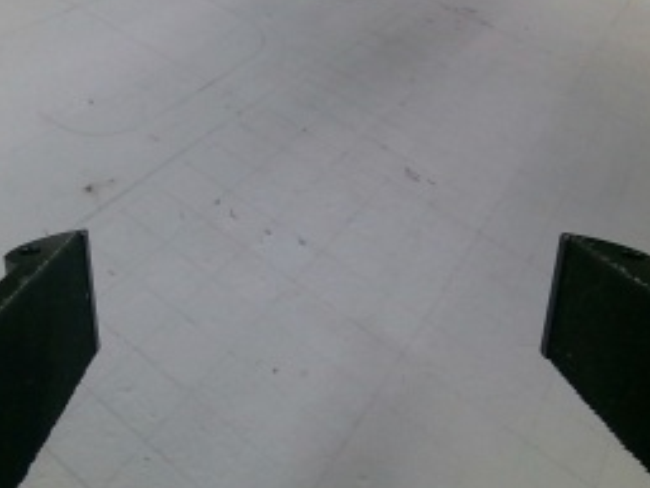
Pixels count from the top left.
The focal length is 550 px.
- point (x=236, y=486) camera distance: 15.8cm
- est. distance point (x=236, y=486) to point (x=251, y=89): 19.7cm
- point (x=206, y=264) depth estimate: 20.6cm
